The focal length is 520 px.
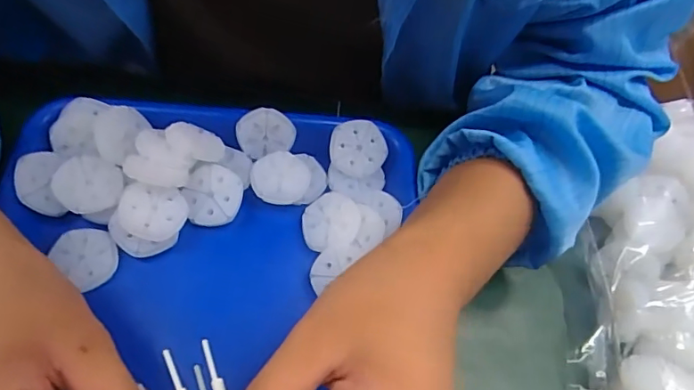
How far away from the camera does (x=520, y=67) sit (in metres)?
0.338

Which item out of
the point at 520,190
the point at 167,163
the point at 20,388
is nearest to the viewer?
the point at 20,388

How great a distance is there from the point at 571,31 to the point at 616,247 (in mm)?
138

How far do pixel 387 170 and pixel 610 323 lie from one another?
16.5cm

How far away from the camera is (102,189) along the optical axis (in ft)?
1.015

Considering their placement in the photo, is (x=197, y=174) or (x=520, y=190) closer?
(x=520, y=190)

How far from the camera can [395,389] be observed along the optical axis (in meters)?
0.196

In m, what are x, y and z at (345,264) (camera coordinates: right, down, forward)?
(-0.001, 0.041, 0.305)

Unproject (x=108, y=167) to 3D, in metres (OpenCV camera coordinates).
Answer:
(-0.147, -0.017, 0.316)

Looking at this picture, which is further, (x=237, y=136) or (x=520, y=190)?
(x=237, y=136)

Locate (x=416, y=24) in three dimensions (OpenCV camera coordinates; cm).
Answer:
(3.9, -9.6, 29.2)

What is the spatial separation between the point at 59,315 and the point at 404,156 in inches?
8.59

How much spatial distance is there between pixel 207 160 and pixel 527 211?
0.193m

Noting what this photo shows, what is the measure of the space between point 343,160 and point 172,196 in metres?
0.111

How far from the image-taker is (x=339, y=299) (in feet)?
0.738

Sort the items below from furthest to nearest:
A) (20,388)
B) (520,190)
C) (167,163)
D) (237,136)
1. (237,136)
2. (167,163)
3. (520,190)
4. (20,388)

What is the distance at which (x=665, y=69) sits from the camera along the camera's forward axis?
0.326m

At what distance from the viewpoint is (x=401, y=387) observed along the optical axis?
19.7cm

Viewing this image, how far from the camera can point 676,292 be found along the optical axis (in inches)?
11.69

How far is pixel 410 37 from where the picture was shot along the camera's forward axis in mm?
303

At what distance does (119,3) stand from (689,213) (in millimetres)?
369

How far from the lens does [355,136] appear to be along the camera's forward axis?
0.346 m
